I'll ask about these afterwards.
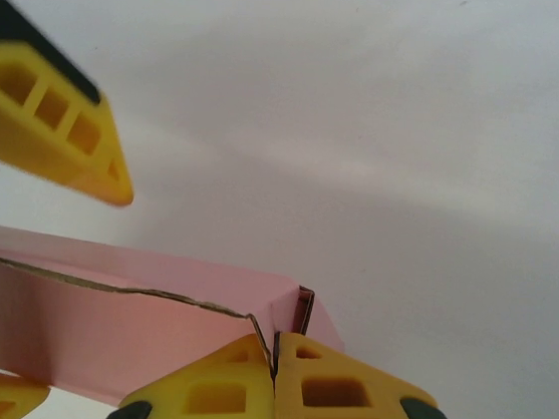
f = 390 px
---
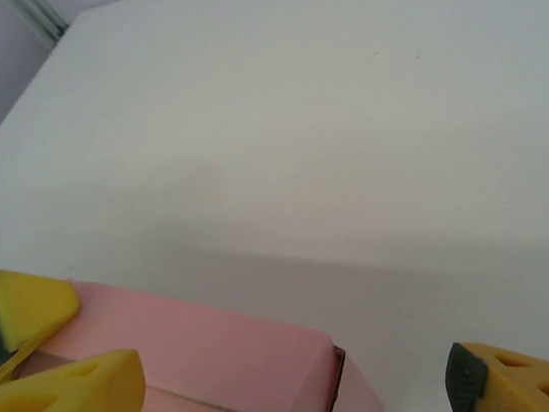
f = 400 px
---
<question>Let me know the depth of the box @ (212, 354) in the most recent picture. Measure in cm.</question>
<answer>14</answer>
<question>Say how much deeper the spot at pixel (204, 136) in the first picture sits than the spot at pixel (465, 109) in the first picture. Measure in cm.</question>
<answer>4</answer>
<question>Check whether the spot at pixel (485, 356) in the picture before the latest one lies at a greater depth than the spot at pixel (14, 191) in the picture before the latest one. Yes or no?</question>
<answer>No</answer>
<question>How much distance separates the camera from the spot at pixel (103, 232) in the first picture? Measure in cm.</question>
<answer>25</answer>
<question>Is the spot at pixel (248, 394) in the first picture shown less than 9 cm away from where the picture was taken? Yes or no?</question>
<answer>Yes</answer>
